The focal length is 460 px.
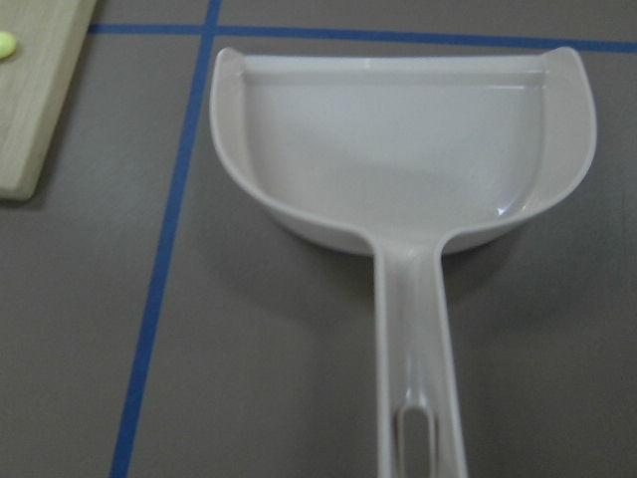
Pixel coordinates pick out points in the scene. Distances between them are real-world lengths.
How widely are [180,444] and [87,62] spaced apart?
281mm

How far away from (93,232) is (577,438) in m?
0.310

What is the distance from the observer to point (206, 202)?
30.3 centimetres

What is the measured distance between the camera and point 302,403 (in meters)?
0.258

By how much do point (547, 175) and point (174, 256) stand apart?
9.43 inches

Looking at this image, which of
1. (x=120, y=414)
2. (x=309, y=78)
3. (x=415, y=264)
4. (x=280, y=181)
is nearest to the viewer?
(x=415, y=264)

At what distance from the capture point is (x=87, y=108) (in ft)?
1.093

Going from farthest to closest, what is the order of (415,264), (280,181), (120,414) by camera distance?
(280,181), (120,414), (415,264)

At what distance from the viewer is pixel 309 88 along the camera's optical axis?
32.3 centimetres

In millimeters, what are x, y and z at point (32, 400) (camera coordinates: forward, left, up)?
(268, 167, -93)

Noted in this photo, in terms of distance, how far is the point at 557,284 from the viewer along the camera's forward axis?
271mm

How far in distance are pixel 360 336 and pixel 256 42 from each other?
228 mm

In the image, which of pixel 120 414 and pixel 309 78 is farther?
pixel 309 78

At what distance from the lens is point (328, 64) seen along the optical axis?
325 mm

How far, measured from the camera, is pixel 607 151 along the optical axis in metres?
0.297

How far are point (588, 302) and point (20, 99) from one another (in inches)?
15.37

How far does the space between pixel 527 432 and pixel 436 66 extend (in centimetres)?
23.7

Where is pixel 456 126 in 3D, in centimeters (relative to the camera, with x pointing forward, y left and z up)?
(30.8, -9.1, 7.6)

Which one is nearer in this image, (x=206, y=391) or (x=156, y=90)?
(x=206, y=391)

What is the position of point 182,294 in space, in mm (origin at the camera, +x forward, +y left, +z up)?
(284, 83, -32)

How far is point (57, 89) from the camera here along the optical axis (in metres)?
0.327

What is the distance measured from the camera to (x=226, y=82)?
0.313 metres
